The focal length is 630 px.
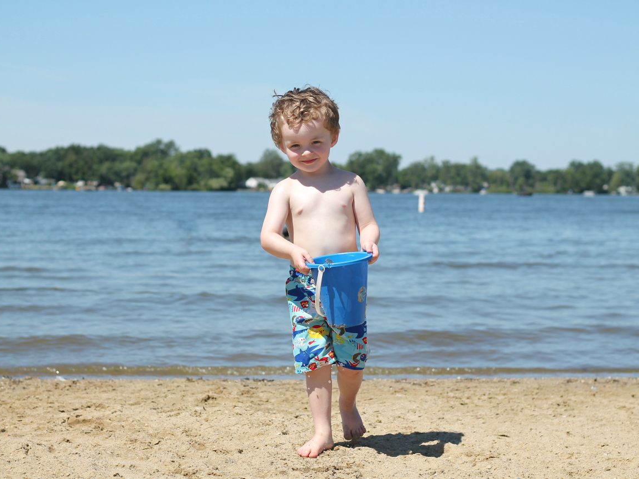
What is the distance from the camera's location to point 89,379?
480 centimetres

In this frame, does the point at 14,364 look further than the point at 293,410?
Yes

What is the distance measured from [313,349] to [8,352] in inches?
155

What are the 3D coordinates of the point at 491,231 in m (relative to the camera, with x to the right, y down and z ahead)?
(7.17, -0.32, 26.49)

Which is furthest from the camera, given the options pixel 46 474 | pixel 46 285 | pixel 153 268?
pixel 153 268

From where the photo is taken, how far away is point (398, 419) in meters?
3.75

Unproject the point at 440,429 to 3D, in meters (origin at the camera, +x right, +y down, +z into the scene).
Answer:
(0.68, 1.06, 3.54)

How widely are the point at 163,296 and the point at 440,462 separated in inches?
250

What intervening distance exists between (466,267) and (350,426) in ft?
34.5

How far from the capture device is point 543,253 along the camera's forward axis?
16.7 meters

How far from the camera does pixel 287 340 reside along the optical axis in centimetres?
634

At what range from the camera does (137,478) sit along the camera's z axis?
2718 mm

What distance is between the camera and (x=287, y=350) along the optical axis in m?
5.95

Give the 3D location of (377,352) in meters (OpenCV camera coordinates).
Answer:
(0.55, 1.06, 5.92)

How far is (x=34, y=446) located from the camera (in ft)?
10.1

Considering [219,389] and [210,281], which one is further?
[210,281]

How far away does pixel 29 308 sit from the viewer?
777 centimetres

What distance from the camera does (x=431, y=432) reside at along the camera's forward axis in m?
3.47

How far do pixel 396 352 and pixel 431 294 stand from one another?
3499mm

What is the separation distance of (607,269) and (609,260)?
207cm

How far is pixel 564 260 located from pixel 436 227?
14.3 metres

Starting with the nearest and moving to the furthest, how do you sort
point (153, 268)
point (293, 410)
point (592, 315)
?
1. point (293, 410)
2. point (592, 315)
3. point (153, 268)

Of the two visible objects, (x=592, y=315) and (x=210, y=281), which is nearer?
(x=592, y=315)
